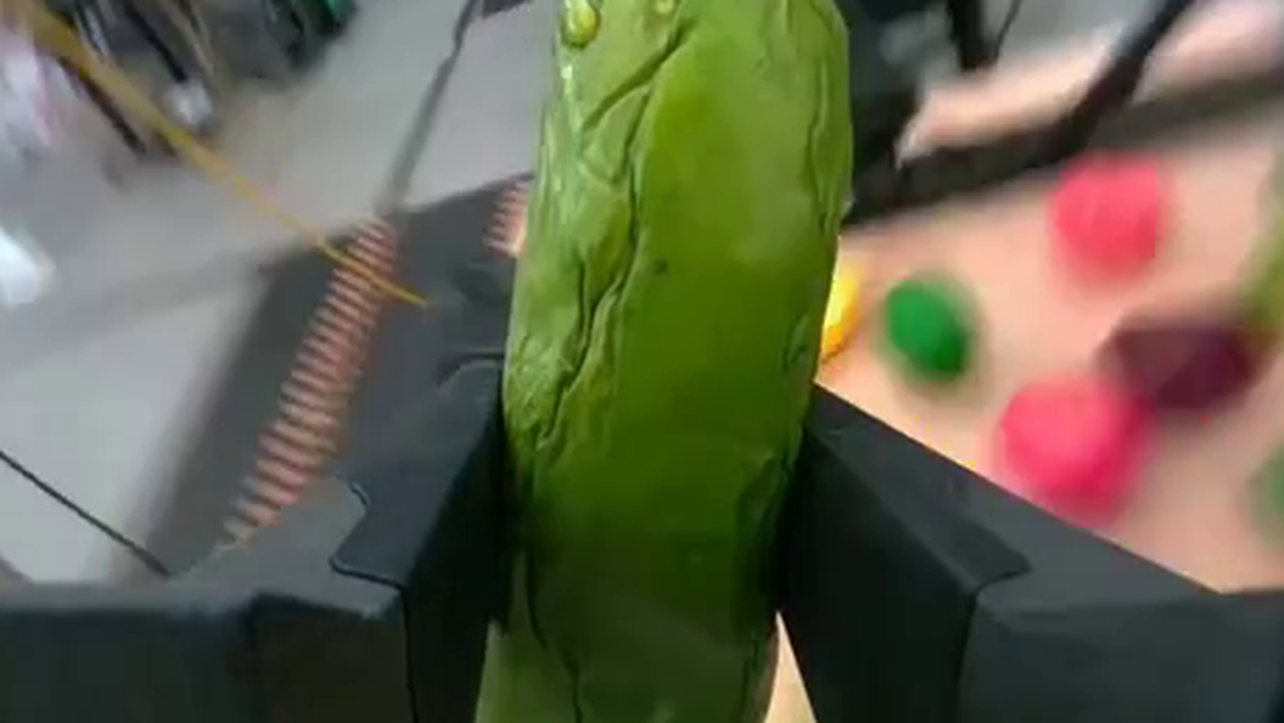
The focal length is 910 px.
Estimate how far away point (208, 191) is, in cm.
400.2
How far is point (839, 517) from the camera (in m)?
0.08
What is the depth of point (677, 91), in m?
0.08
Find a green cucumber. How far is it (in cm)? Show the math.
Location: (668, 304)
Endpoints: (510, 315), (815, 365)
Span in the image = √((815 − 510)² + (365 − 315)²) = 309 px
Physical span ≈ 2.8 cm
Depth = focal length × physical span / span in the image = 910 × 2.8 / 309 = 8.2 cm
